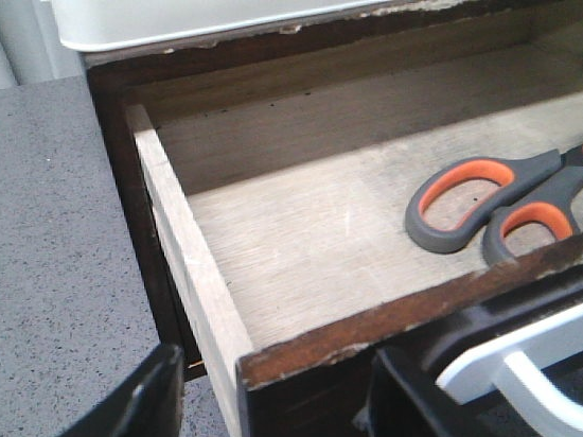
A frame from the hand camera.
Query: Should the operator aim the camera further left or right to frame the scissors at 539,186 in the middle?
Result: right
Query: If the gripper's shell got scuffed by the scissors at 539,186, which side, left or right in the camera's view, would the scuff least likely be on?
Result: left
